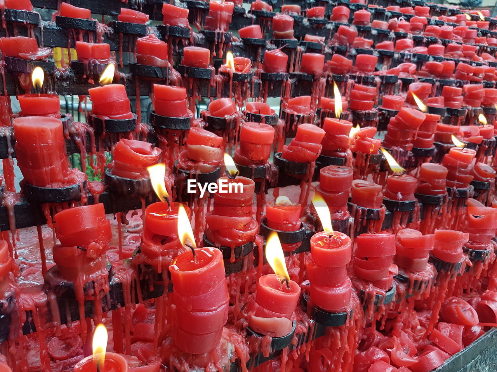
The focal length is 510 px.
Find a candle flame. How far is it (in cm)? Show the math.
Position in the image: (276, 256)
Edges: (271, 233), (287, 279)
Size in the image = sqrt((287 - 271)^2 + (279 - 233)^2) = 49 px
Physical size ≈ 5.2 cm
Depth = focal length * physical size / size in the image = 510 * 5.2 / 49 = 54.1 cm
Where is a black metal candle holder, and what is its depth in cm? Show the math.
Position in the image: (53, 193)
Edges: (22, 193), (84, 191)
Size in the image = sqrt((84 - 22)^2 + (193 - 191)^2) = 62 px
Physical size ≈ 6.6 cm
Depth = focal length * physical size / size in the image = 510 * 6.6 / 62 = 54.3 cm
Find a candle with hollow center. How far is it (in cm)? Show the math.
Position in the image: (198, 299)
Edges: (198, 353), (200, 248)
Size in the image = sqrt((200 - 198)^2 + (353 - 248)^2) = 105 px
Physical size ≈ 9.7 cm
Depth = focal length * physical size / size in the image = 510 * 9.7 / 105 = 47.1 cm
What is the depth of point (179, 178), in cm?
64.0
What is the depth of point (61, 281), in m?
0.535
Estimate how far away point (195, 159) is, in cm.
64.3
